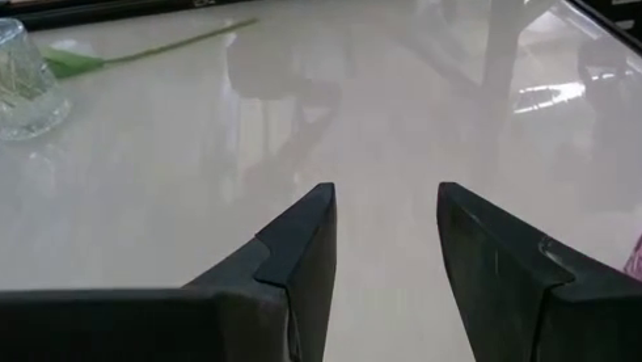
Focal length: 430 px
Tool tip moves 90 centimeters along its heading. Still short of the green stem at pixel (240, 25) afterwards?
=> No.
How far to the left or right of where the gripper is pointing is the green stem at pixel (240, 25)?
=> 13.5 centimeters to the left.
